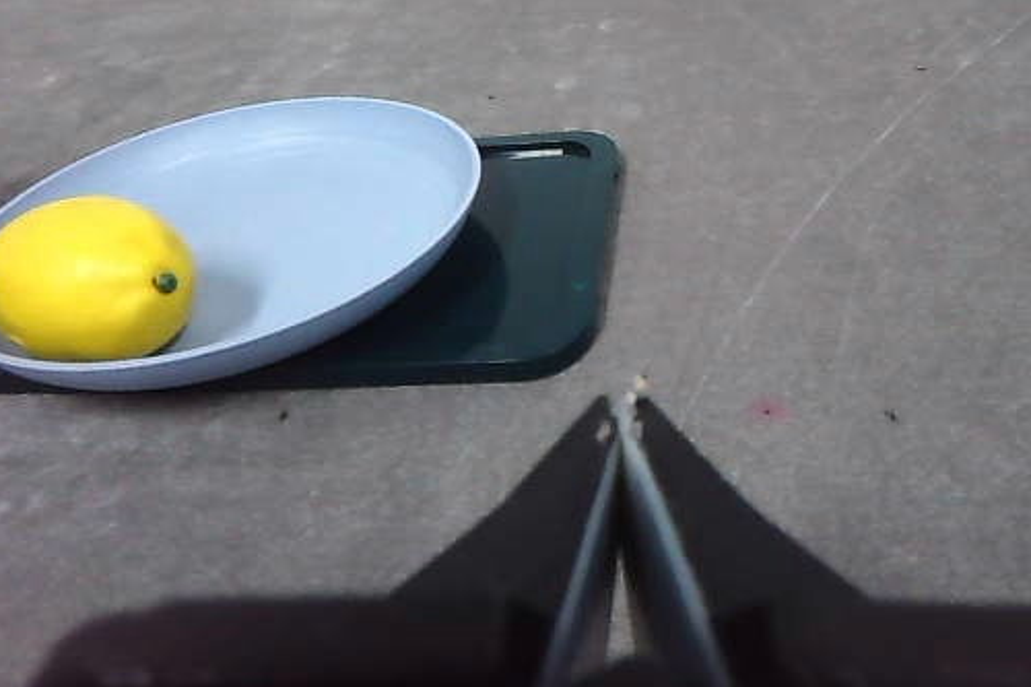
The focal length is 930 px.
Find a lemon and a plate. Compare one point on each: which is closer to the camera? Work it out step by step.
Lemon: at (83, 279), depth ≈ 29.3 cm
Plate: at (312, 207), depth ≈ 40.2 cm
Compare the depths: 29.3 < 40.2
Answer: lemon
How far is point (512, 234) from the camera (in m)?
0.38
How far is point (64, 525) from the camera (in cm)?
27.9
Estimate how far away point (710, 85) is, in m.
0.49
